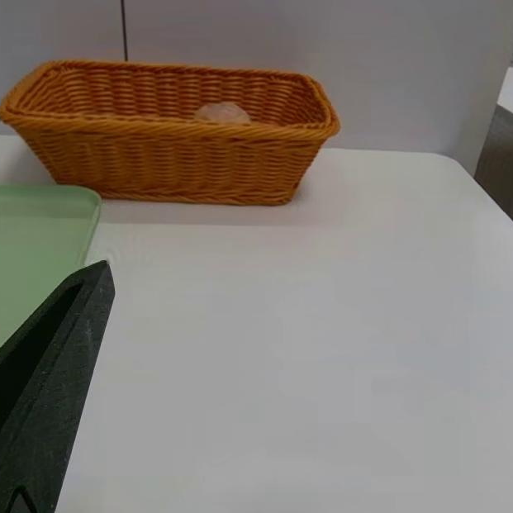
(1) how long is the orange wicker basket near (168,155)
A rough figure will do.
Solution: 10in
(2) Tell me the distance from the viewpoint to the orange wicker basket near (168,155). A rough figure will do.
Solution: 18in
